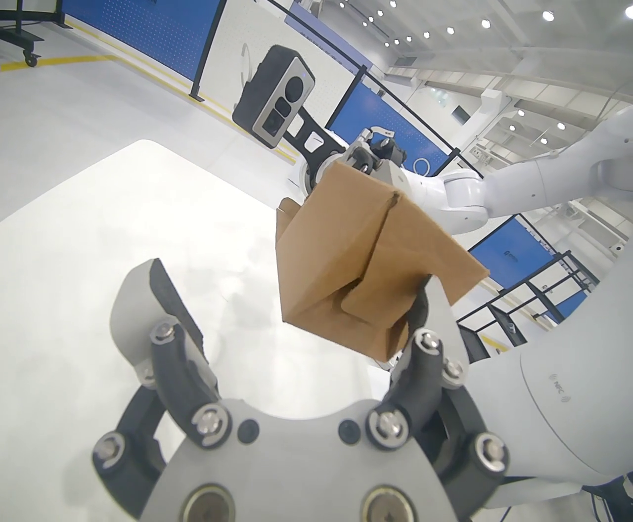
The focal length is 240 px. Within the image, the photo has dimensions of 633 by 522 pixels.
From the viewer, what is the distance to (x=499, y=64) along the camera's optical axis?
4.034 meters

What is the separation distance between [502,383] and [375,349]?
391 mm

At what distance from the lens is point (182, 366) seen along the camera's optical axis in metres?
0.068

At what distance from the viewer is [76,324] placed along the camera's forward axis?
0.243 meters

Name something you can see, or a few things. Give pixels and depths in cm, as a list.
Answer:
- carton [366, 257]: 10.6 cm

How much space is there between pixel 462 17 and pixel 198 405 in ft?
21.090

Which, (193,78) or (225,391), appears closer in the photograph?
(225,391)

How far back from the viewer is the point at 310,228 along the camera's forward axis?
13.6 cm

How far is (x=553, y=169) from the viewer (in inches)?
13.97

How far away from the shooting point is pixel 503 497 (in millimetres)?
355

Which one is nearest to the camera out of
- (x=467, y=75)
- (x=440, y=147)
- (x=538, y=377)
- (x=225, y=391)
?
(x=225, y=391)

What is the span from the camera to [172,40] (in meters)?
2.213

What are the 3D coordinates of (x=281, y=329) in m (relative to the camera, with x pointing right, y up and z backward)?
(-0.037, -0.110, -0.404)

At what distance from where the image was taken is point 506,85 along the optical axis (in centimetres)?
405.8

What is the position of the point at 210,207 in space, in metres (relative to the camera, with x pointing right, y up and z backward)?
(-0.197, 0.124, -0.502)

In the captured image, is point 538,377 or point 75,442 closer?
point 75,442

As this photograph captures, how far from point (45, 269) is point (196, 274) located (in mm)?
179

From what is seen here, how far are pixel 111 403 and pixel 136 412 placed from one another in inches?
8.78
